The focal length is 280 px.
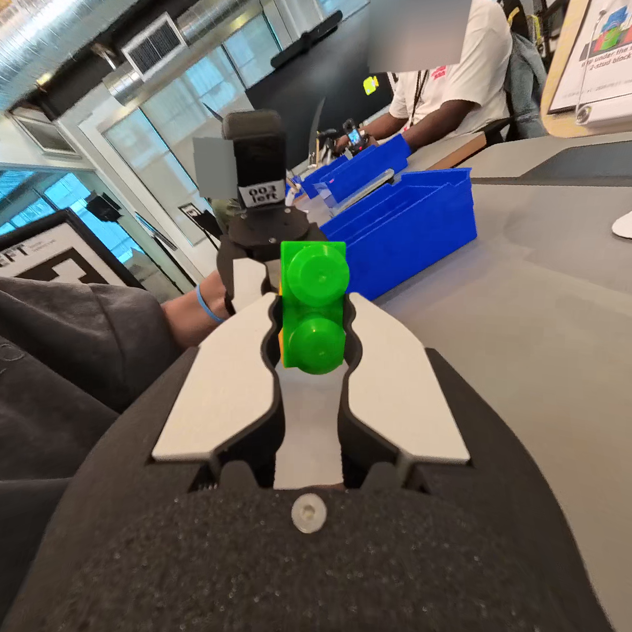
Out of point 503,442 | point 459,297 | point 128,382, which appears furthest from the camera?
point 128,382

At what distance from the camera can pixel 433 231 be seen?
0.415 m

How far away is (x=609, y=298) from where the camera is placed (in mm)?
250

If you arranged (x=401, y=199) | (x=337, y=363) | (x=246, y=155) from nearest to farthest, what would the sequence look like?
(x=337, y=363), (x=246, y=155), (x=401, y=199)

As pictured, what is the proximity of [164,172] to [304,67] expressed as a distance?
9.107 ft

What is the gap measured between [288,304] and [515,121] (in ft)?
4.703

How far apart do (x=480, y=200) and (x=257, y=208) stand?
46.2 centimetres

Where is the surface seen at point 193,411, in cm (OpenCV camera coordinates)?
(-3.1, 2.4, 7.1)

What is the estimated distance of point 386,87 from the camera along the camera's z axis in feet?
11.205

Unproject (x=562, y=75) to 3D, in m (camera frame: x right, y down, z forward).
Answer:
(0.234, -0.229, 0.273)

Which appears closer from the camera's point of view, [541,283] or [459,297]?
[541,283]

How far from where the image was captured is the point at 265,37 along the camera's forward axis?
160.83 inches

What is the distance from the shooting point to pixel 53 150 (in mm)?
3519

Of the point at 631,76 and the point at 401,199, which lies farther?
the point at 401,199

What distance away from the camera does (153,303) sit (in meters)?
0.429

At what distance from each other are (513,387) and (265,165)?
0.266 metres

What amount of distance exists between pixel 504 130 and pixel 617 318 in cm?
122.1

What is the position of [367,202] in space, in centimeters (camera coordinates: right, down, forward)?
(10.3, -23.0, 57.6)

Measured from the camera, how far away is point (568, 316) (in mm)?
257

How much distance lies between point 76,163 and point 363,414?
5.387 meters

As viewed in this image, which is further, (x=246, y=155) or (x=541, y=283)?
(x=541, y=283)

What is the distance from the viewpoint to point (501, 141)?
107.5 centimetres

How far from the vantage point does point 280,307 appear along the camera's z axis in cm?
12.5
